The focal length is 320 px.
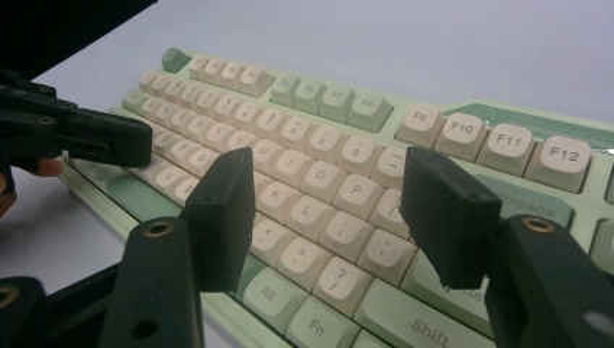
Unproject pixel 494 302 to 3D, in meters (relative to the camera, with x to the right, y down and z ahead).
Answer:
(0.041, 0.028, 0.069)

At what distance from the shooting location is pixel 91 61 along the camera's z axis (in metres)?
0.384

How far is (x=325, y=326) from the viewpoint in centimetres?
11.1

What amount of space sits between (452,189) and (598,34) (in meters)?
0.229

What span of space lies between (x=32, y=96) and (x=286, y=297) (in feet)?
0.595

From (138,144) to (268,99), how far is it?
0.081 m

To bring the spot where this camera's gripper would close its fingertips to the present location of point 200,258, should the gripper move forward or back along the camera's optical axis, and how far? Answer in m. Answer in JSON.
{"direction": "back", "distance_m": 0.037}

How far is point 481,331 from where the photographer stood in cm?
10.1

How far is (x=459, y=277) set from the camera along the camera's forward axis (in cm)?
7.5

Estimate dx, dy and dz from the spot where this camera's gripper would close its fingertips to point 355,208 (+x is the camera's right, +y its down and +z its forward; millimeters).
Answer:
(12, 8, 24)

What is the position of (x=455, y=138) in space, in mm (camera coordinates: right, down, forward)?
(65, -15, 137)

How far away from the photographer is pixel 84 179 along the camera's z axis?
0.205m

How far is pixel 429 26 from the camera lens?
261 millimetres

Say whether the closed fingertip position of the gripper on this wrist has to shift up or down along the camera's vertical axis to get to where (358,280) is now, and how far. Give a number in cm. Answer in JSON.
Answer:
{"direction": "down", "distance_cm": 3.3}

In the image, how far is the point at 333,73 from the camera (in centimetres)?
25.4

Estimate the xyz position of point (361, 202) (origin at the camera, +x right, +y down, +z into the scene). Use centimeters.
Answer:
(2.4, 1.2, 13.6)

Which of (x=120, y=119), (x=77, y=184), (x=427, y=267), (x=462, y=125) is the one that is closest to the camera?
(x=427, y=267)

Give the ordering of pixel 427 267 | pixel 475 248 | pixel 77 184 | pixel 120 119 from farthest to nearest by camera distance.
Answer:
pixel 77 184 → pixel 120 119 → pixel 427 267 → pixel 475 248

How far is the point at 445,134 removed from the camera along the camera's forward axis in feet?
0.456

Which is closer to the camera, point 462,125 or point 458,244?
point 458,244

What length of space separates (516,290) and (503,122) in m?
0.105

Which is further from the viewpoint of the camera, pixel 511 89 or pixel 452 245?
pixel 511 89

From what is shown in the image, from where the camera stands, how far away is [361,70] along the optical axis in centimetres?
24.7

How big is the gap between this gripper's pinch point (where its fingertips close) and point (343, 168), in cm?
4.3

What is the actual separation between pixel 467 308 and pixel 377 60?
19.9 centimetres

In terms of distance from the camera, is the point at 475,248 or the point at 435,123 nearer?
the point at 475,248

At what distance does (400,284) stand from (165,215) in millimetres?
120
